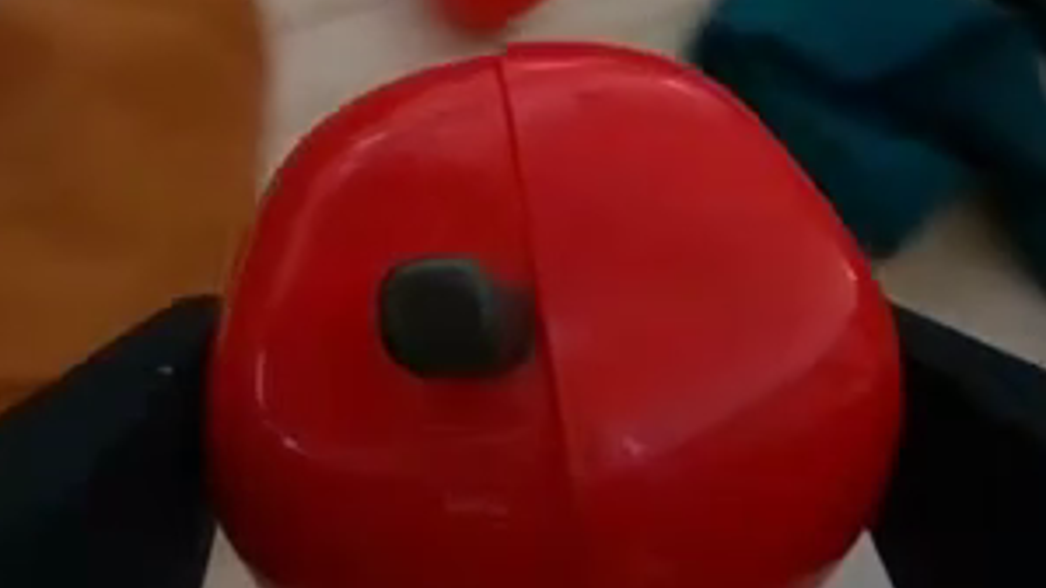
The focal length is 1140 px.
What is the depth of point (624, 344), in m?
0.082
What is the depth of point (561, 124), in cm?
9.1
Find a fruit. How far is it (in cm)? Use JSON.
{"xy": [550, 365], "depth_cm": 8.1}
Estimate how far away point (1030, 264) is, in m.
0.442
